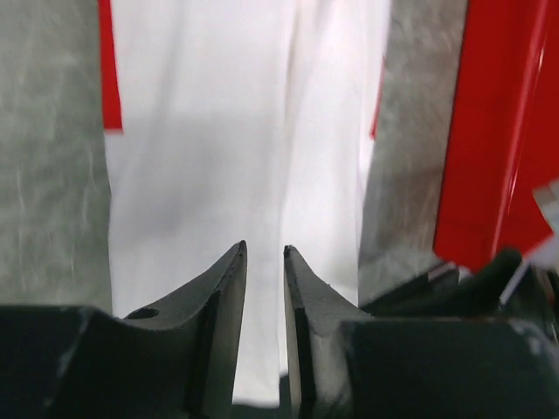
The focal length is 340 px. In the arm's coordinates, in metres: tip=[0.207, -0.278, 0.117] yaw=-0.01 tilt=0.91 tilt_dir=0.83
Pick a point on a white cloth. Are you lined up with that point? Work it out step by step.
White cloth: pixel (243, 143)
Where the gripper would land, going straight down: (172, 209)
Error right in the image ≈ 0.054 m
Error up in the image ≈ 0.040 m
Image right, in the arm's axes = (cos(yaw), sin(yaw)) = (cos(-0.01), sin(-0.01)) = (1.000, -0.010)
Image up, in the arm's axes = (-sin(yaw), cos(yaw)) = (0.010, 1.000)
Move = error right × image right + error up × image up = 0.054 × (1.000, -0.010) + 0.040 × (0.010, 1.000) = (0.054, 0.039) m
Goal = tip + move = (0.207, -0.278) + (0.054, 0.039) = (0.261, -0.239) m
Length of the move = √(0.054² + 0.039²) = 0.067 m
Lined up (within 0.02 m)? 0.067 ≥ 0.02, so no
